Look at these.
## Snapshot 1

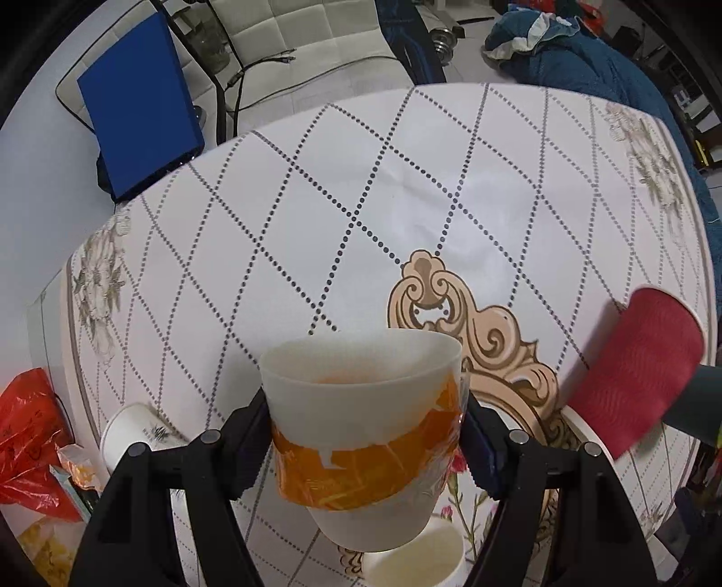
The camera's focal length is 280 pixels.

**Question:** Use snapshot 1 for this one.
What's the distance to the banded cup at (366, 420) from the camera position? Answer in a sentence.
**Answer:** The banded cup at (366, 420) sits about 71 millimetres away.

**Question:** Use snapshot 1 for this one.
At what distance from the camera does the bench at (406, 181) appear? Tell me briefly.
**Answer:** Estimated at 180 millimetres.

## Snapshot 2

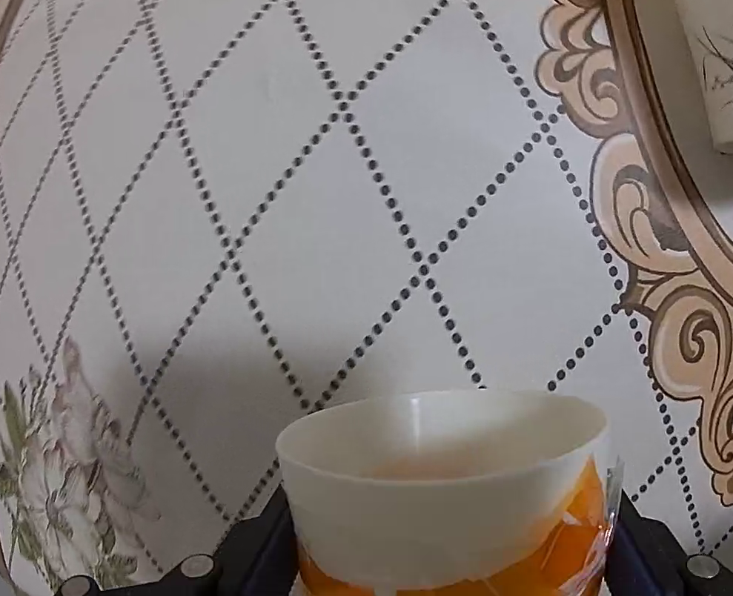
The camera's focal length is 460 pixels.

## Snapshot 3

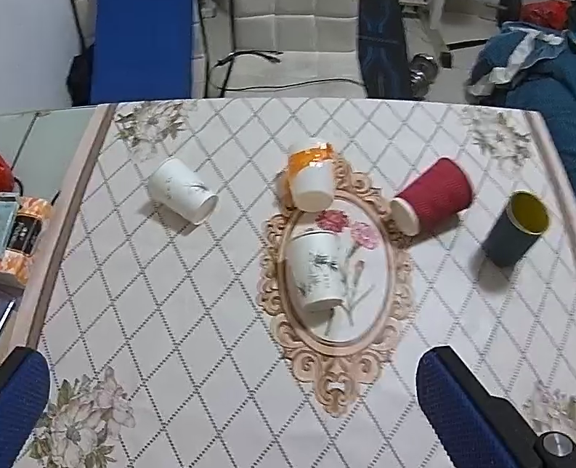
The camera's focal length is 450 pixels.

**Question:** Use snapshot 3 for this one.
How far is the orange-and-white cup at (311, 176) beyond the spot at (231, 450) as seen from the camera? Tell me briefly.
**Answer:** 144 millimetres, approximately.

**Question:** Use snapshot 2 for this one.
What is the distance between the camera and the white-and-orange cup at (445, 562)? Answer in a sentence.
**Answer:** The white-and-orange cup at (445, 562) sits about 65 millimetres away.

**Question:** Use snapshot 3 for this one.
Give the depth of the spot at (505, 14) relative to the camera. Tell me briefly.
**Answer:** Somewhere near 2237 millimetres.

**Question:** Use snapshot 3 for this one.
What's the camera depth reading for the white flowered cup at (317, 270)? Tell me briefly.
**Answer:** About 565 millimetres from the camera.

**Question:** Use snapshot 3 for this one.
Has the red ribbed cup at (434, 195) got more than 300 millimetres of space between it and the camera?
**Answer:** yes

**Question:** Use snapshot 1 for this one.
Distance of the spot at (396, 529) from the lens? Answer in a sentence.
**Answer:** That's 84 millimetres.

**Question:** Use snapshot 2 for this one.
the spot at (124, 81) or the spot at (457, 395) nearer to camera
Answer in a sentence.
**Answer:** The nearer one is the spot at (457, 395).

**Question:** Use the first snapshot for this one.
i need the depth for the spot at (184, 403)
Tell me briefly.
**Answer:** About 195 millimetres.

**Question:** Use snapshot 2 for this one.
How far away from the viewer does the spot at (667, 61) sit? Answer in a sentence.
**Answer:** The spot at (667, 61) sits about 130 millimetres away.

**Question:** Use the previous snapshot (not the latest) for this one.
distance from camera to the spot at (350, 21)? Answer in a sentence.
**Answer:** The spot at (350, 21) sits about 150 millimetres away.

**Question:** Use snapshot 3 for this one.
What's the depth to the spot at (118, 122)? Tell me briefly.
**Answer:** 792 millimetres from the camera.

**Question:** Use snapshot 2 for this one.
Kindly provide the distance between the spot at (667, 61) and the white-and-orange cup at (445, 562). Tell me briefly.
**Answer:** About 182 millimetres.

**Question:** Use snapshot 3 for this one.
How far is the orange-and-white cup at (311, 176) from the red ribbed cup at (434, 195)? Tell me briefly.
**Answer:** ~183 millimetres

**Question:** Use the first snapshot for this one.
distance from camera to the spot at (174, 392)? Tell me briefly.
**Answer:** 196 millimetres from the camera.

